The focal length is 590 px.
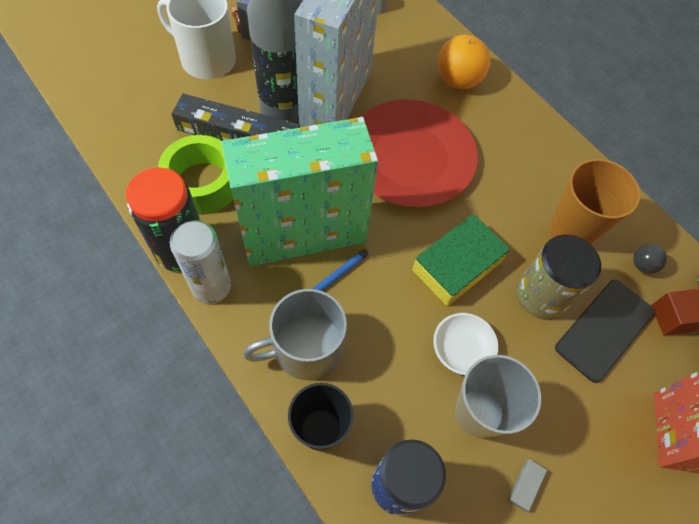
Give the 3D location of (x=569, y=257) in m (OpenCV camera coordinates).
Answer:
(0.269, -0.006, 0.716)

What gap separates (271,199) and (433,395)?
317 mm

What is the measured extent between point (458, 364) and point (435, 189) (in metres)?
0.267

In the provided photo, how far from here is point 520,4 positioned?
2203 millimetres

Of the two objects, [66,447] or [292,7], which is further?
[66,447]

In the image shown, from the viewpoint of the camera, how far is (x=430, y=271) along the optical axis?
778 mm

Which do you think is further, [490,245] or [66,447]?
[66,447]

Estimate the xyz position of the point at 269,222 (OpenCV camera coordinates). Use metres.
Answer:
(-0.098, -0.048, 0.723)

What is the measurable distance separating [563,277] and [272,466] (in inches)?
38.32

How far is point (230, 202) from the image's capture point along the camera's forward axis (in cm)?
85.6

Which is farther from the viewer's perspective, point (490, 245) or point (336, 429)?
point (490, 245)

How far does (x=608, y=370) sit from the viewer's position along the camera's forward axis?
2.496 feet

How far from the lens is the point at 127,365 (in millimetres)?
1520

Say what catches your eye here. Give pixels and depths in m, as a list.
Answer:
- sponge [460,259]: 0.788 m
- box [302,189]: 0.676 m
- mug [304,335]: 0.766 m

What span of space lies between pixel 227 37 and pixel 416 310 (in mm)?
513

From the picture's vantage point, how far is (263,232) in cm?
73.9

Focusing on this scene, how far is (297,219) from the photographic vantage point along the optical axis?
2.408 ft

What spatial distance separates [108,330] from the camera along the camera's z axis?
5.121 ft
